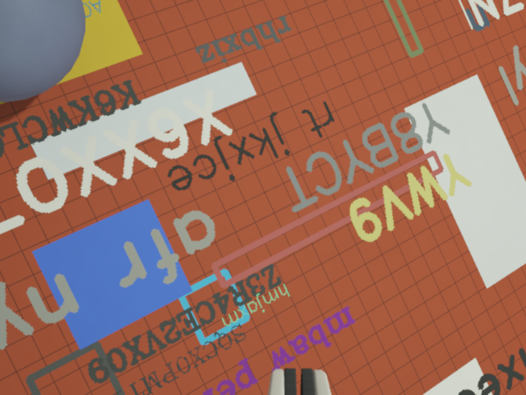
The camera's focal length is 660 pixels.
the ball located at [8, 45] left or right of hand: left
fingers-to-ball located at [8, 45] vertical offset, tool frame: up by 4.6 centimetres
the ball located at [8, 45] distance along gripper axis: 13.3 centimetres
